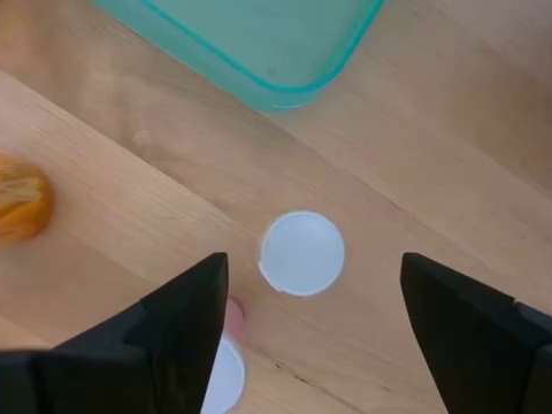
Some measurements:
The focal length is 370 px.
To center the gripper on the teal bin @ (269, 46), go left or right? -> left
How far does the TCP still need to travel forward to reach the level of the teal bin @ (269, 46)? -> 0.100 m
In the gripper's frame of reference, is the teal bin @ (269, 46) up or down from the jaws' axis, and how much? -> up: 0.066 m
